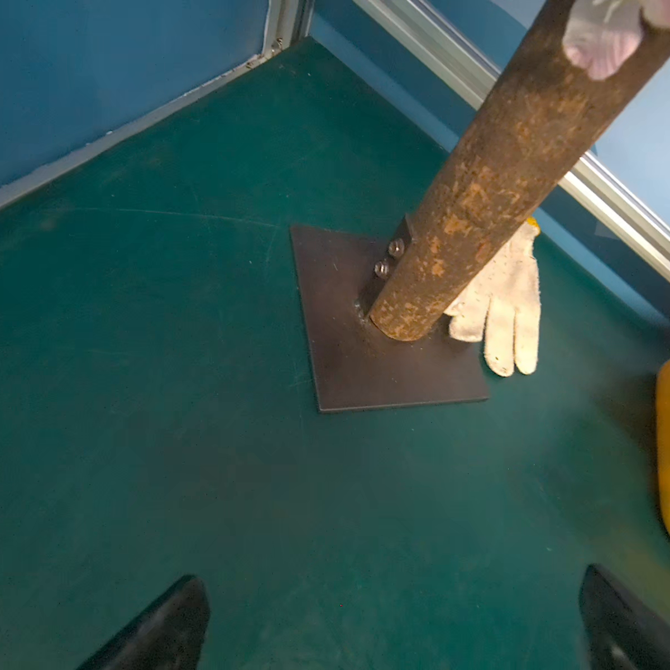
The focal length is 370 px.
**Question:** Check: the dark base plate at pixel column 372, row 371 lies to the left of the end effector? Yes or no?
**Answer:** yes

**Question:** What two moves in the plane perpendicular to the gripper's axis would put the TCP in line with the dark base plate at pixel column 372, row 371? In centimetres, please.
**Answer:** The gripper should go 1.2 cm to the left and 3.3 cm down.

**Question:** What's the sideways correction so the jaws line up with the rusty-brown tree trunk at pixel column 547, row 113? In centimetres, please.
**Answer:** I'd say 6.3 cm to the right.

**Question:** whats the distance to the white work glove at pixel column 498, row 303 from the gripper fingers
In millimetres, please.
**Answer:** Looks like 287 mm.

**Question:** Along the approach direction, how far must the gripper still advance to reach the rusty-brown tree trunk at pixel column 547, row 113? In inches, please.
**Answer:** The rusty-brown tree trunk at pixel column 547, row 113: 4.4 in.

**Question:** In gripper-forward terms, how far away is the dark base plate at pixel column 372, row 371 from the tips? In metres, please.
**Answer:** 0.165 m in the pointing direction.

